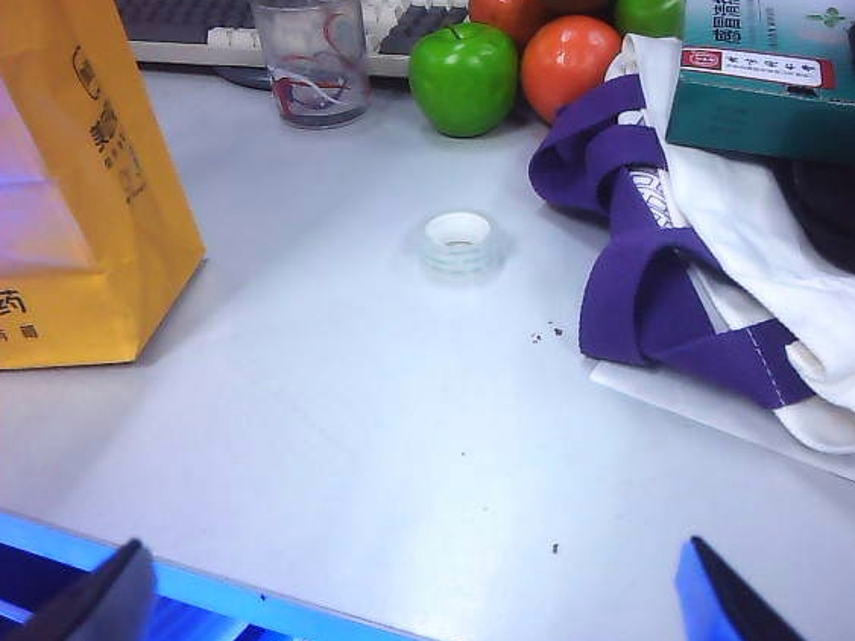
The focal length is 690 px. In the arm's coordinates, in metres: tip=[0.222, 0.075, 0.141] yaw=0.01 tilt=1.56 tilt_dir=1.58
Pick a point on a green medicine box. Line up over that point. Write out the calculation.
Green medicine box: pixel (787, 64)
Where the gripper would land: below the picture
Error right in the picture ≈ 0.149 m
Error up in the picture ≈ 0.276 m
Picture right, in the arm's axes = (cos(yaw), sin(yaw)) = (cos(0.01), sin(0.01)) = (1.000, 0.010)
Picture up, in the arm's axes = (-sin(yaw), cos(yaw)) = (-0.010, 1.000)
Move = error right × picture right + error up × picture up = 0.149 × (1.000, 0.010) + 0.276 × (-0.010, 1.000) = (0.146, 0.277) m
Goal = tip + move = (0.222, 0.075) + (0.146, 0.277) = (0.368, 0.352) m
Length of the move = √(0.146² + 0.277²) = 0.313 m
Lined up to begin with (within 0.02 m)? 0.313 ≥ 0.02, so no
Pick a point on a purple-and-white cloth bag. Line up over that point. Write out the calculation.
Purple-and-white cloth bag: pixel (717, 284)
Where the gripper would land: below the picture
Error right in the picture ≈ 0.100 m
Error up in the picture ≈ 0.182 m
Picture right, in the arm's axes = (cos(yaw), sin(yaw)) = (cos(0.01), sin(0.01)) = (1.000, 0.010)
Picture up, in the arm's axes = (-sin(yaw), cos(yaw)) = (-0.010, 1.000)
Move = error right × picture right + error up × picture up = 0.100 × (1.000, 0.010) + 0.182 × (-0.010, 1.000) = (0.098, 0.183) m
Goal = tip + move = (0.222, 0.075) + (0.098, 0.183) = (0.320, 0.258) m
Length of the move = √(0.098² + 0.183²) = 0.208 m
Lined up to begin with (within 0.02 m)? 0.208 ≥ 0.02, so no
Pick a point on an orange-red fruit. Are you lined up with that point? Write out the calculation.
Orange-red fruit: pixel (573, 67)
Where the gripper would land: below the picture
Error right in the picture ≈ 0.061 m
Error up in the picture ≈ 0.409 m
Picture right, in the arm's axes = (cos(yaw), sin(yaw)) = (cos(0.01), sin(0.01)) = (1.000, 0.010)
Picture up, in the arm's axes = (-sin(yaw), cos(yaw)) = (-0.010, 1.000)
Move = error right × picture right + error up × picture up = 0.061 × (1.000, 0.010) + 0.409 × (-0.010, 1.000) = (0.057, 0.410) m
Goal = tip + move = (0.222, 0.075) + (0.057, 0.410) = (0.279, 0.485) m
Length of the move = √(0.057² + 0.410²) = 0.414 m
Lined up (within 0.02 m)? 0.414 ≥ 0.02, so no
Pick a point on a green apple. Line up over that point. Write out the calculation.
Green apple: pixel (465, 76)
Where the gripper would land: below the picture
Error right in the picture ≈ -0.012 m
Error up in the picture ≈ 0.411 m
Picture right, in the arm's axes = (cos(yaw), sin(yaw)) = (cos(0.01), sin(0.01)) = (1.000, 0.010)
Picture up, in the arm's axes = (-sin(yaw), cos(yaw)) = (-0.010, 1.000)
Move = error right × picture right + error up × picture up = -0.012 × (1.000, 0.010) + 0.411 × (-0.010, 1.000) = (-0.016, 0.411) m
Goal = tip + move = (0.222, 0.075) + (-0.016, 0.411) = (0.206, 0.486) m
Length of the move = √((-0.016)² + 0.411²) = 0.411 m
Lined up to begin with (within 0.02 m)? 0.411 ≥ 0.02, so no
